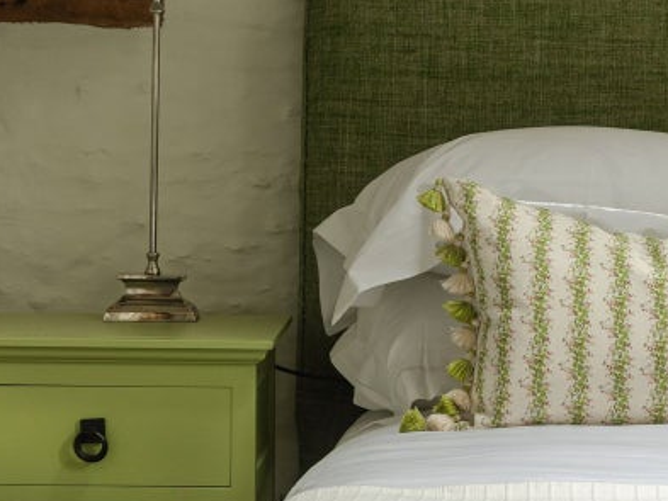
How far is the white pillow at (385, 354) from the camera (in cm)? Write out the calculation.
Edges: (400, 282), (399, 418)
Real span ≈ 18.7 cm
Span in the image = √((400 - 399)² + (418 - 282)²) = 136 px
Focal length ≈ 1690 px
Depth = focal length × real span / span in the image = 1690 × 18.7 / 136 = 232.4 cm
